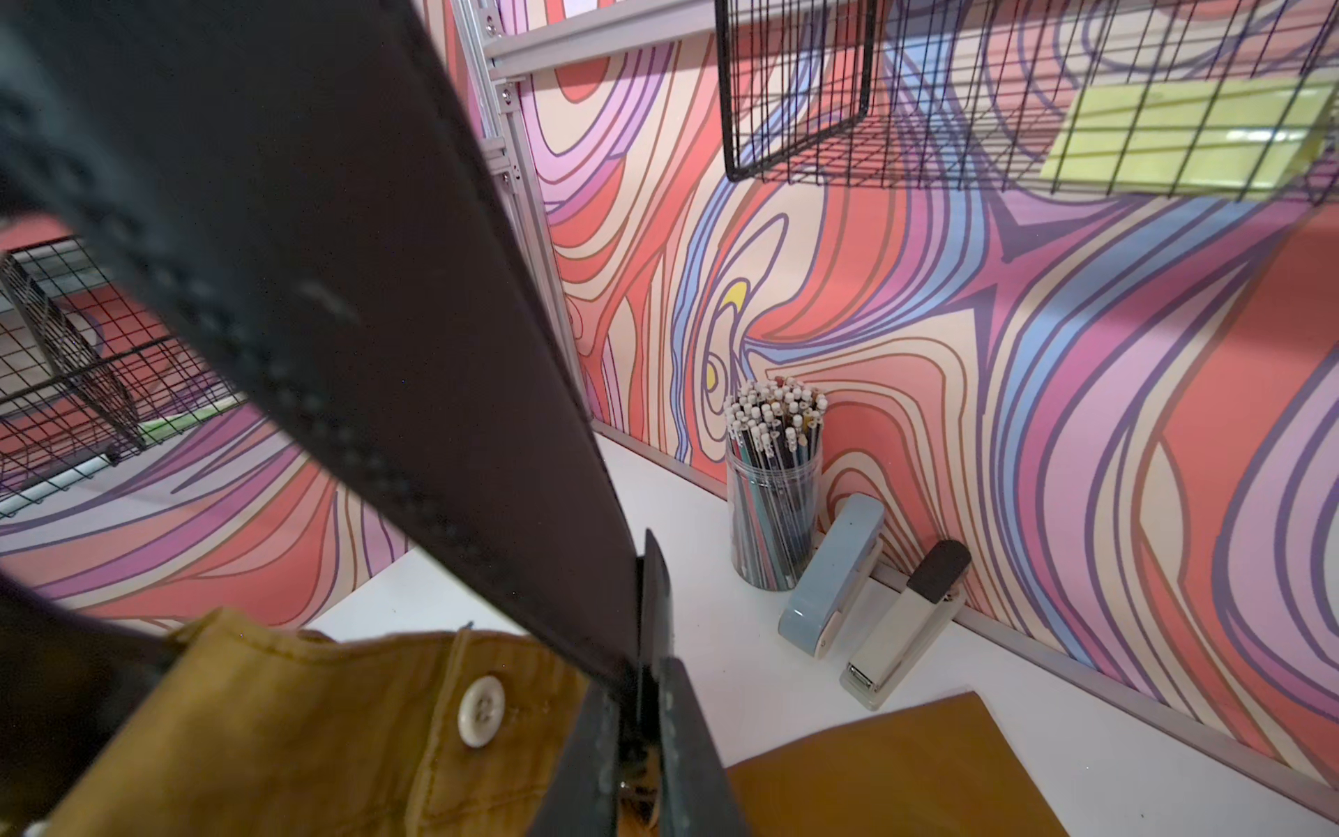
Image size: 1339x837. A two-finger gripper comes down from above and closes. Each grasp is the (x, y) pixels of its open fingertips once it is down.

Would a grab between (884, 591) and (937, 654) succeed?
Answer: Yes

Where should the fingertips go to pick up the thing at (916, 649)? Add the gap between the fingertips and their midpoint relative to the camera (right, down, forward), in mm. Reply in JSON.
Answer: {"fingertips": [[883, 603], [938, 645]], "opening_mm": 49, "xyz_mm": [228, 167, 406]}

